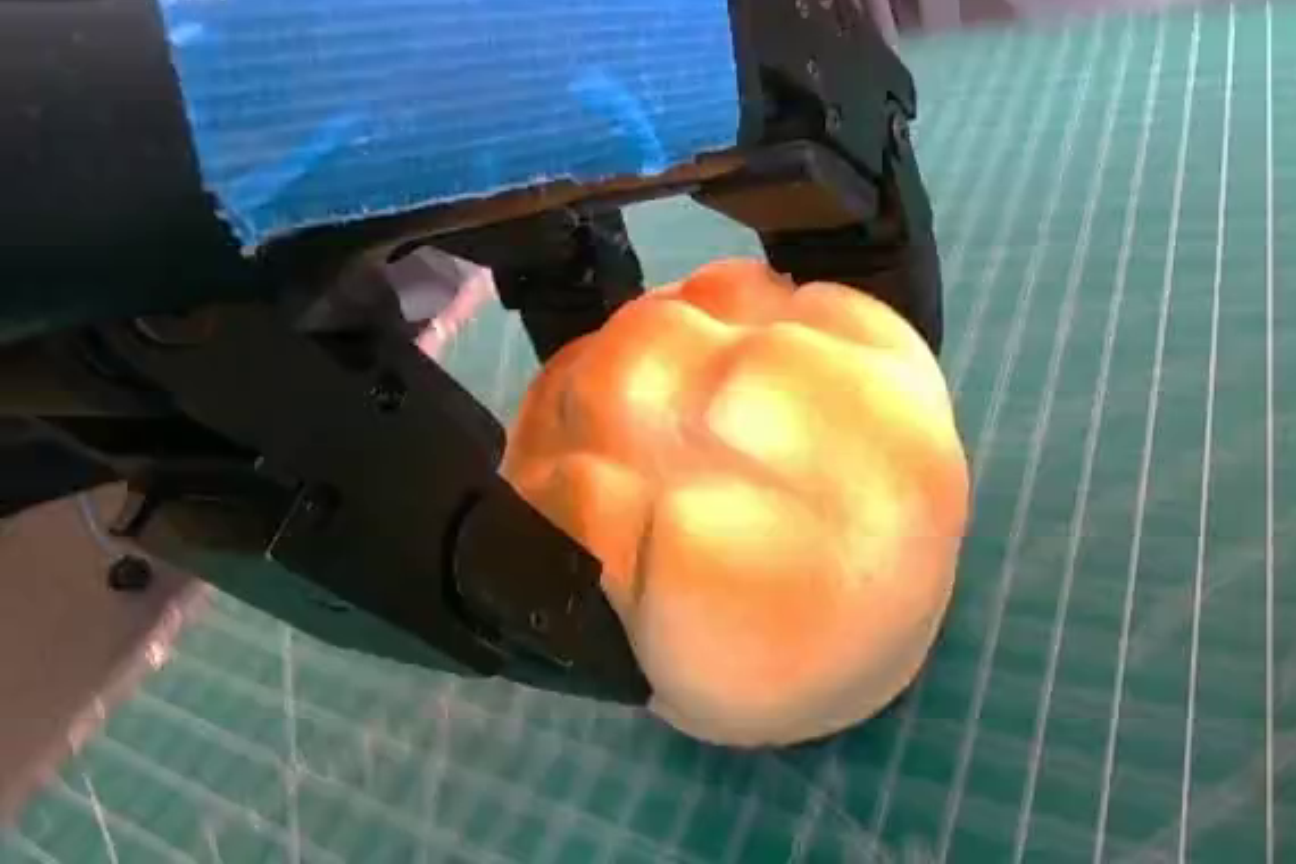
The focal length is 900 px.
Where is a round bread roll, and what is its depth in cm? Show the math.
Location: (744, 442)
Endpoints: (644, 297), (895, 695)
Apparent span = sqrt((895 - 644)**2 + (695 - 297)**2) = 471 px
Real span ~ 6.6 cm
Depth = focal length * real span / apparent span = 900 * 6.6 / 471 = 12.6 cm
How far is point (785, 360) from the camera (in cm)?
12.3
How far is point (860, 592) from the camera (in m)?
0.116
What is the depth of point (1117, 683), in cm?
12.8
